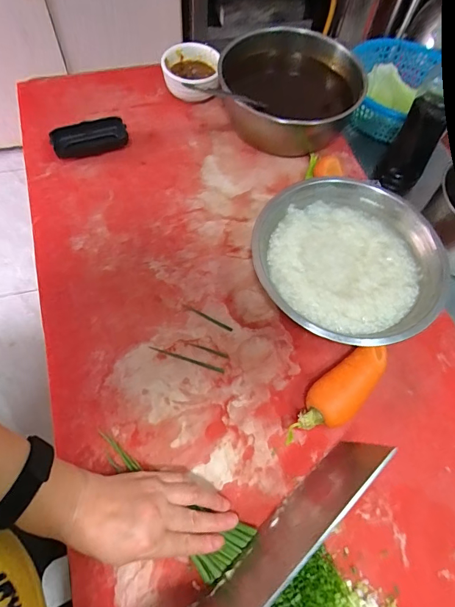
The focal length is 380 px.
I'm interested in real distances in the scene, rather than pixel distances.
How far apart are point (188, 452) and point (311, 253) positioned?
27.7cm

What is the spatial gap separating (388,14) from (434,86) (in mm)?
1376

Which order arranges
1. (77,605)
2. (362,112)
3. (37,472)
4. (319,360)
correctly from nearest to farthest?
(37,472) → (77,605) → (319,360) → (362,112)

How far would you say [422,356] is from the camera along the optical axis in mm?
481

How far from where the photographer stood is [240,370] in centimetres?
45.8

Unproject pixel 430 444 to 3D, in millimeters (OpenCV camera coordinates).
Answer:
(230, 159, 432)

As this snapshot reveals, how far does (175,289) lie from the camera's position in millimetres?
500

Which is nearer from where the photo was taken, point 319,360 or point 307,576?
point 307,576

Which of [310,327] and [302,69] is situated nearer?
[310,327]

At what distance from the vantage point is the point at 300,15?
1330 millimetres

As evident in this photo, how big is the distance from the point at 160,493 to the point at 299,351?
225mm

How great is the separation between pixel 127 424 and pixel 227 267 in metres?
0.234

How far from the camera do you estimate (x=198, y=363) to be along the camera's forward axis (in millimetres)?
460

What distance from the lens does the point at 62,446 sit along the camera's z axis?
408 mm

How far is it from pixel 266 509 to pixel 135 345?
23.2cm

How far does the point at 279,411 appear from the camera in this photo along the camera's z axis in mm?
441

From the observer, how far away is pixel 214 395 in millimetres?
445

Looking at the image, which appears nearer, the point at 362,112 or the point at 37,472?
the point at 37,472

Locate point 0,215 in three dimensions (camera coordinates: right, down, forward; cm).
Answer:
(-90.1, -34.7, 151.9)

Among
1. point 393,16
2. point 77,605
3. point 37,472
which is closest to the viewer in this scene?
point 37,472

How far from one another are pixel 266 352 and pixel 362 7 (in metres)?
1.848

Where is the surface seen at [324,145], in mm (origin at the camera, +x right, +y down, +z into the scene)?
(157, -256, 620)

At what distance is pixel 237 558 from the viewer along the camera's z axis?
14.22 inches
